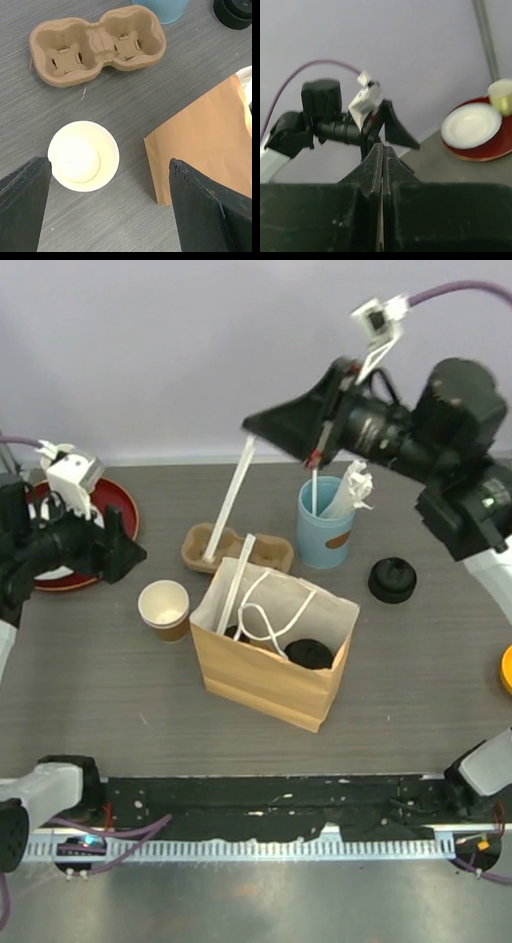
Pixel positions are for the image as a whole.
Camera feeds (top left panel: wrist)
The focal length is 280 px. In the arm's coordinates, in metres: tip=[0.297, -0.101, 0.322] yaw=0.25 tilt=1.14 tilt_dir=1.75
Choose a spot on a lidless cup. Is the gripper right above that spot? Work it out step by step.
Lidless cup: at (82, 165)
Where the gripper would land: (85, 186)
Offset right in the image: about -0.001 m
Offset up in the image: about 0.035 m
Image right, in the arm's axes = (cos(yaw), sin(yaw)) = (cos(0.25), sin(0.25)) = (0.969, 0.247)
Image up, in the arm's axes = (-sin(yaw), cos(yaw)) = (-0.247, 0.969)
Move = offset right * image right + offset up * image up = -0.001 * (0.969, 0.247) + 0.035 * (-0.247, 0.969) = (-0.010, 0.034) m
New position = tip + move = (0.297, -0.101) + (-0.010, 0.034) = (0.287, -0.067) m
Distance to move = sqrt((-0.010)^2 + 0.034^2) = 0.035 m
Lined up (within 0.02 m)? 0.035 >= 0.02, so no
